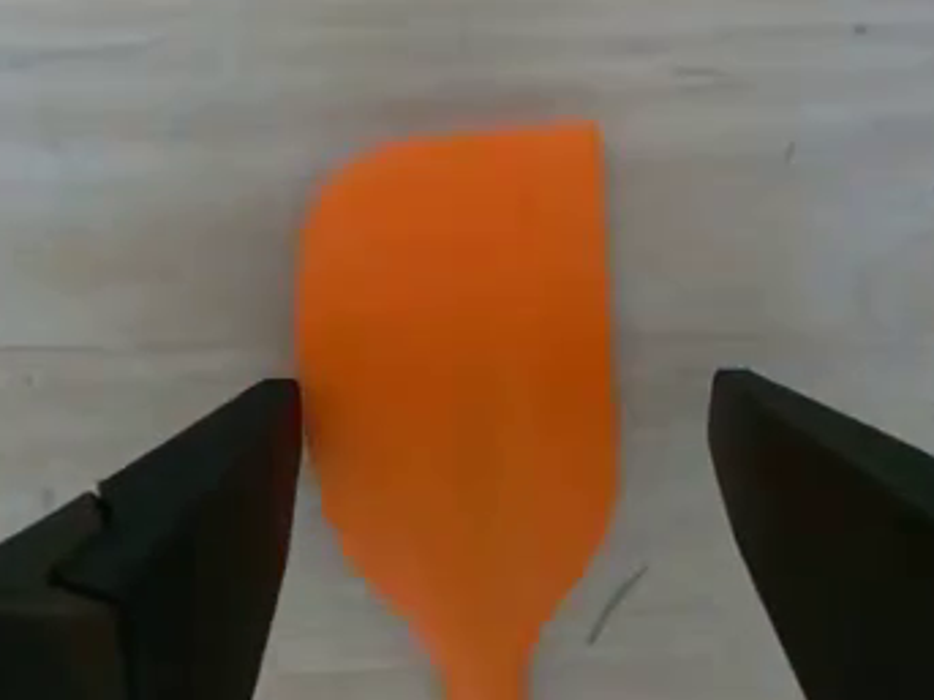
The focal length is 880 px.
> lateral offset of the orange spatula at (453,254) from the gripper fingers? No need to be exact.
My estimate is 6 millimetres left.
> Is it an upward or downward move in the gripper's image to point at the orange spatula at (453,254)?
Up.
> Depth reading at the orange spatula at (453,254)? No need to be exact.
The orange spatula at (453,254) sits about 106 millimetres away.
